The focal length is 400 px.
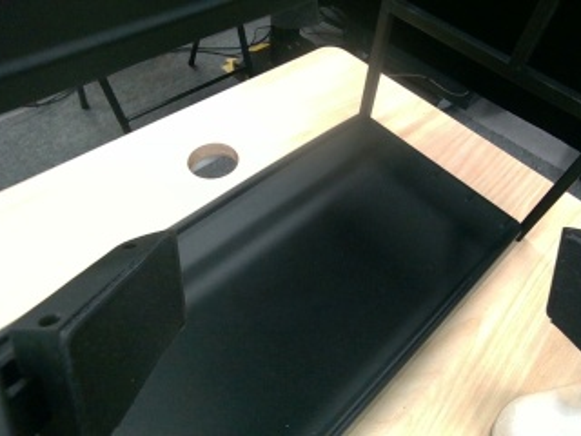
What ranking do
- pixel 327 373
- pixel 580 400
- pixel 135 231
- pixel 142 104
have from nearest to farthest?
pixel 580 400, pixel 327 373, pixel 135 231, pixel 142 104

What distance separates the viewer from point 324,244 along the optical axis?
333mm

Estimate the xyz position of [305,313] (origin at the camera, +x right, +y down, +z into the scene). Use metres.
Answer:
(0.012, 0.072, 0.298)

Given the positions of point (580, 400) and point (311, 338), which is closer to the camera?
point (580, 400)

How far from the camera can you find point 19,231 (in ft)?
1.132

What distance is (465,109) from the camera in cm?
145.9

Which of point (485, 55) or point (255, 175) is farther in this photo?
point (255, 175)

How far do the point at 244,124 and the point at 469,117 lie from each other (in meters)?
1.314

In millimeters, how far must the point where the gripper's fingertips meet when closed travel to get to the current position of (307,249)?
218

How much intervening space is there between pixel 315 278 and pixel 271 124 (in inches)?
7.43

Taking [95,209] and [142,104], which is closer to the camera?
[95,209]

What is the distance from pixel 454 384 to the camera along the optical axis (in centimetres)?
27.6

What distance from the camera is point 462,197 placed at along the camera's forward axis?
1.192 ft

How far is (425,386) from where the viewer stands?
0.904 ft

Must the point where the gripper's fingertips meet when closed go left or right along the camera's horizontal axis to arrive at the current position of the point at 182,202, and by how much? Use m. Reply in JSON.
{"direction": "left", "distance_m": 0.116}

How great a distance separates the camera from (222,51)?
1658 millimetres

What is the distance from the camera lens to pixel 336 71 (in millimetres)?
487

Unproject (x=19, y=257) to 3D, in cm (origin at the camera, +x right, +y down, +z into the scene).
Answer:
(-21.4, 3.1, 33.2)

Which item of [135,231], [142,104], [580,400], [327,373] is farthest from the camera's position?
[142,104]

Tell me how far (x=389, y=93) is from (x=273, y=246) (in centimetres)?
25.8

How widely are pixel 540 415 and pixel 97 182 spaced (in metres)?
0.386

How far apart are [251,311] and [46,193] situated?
21.7 cm

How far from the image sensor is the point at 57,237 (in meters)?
0.342

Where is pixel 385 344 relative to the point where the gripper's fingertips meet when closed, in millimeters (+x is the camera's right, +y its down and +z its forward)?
(50, 85, 171)

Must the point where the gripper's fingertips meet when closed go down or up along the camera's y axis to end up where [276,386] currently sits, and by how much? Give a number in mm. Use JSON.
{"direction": "down", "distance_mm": 106}

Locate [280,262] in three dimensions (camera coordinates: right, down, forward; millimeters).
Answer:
(-7, 36, 322)

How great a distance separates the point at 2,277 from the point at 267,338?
0.695 ft
